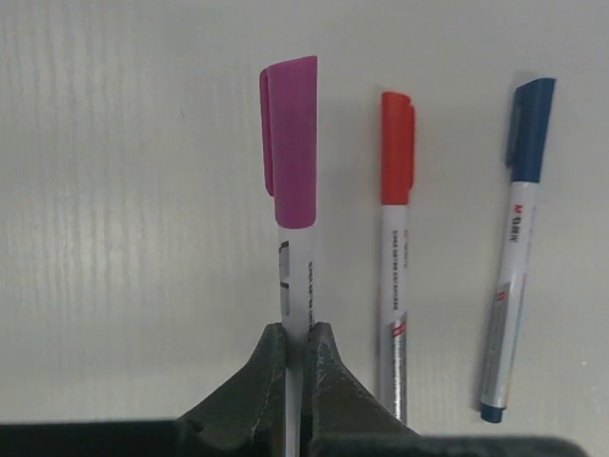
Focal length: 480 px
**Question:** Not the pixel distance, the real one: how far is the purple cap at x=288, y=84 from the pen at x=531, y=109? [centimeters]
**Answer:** It's about 12.0 centimeters.

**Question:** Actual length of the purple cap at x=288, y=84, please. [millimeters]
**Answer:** Looks like 40 millimeters.

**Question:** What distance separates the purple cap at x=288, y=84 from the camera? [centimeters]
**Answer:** Maybe 10.6 centimeters.

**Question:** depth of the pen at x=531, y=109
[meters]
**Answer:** 0.184 meters or so.

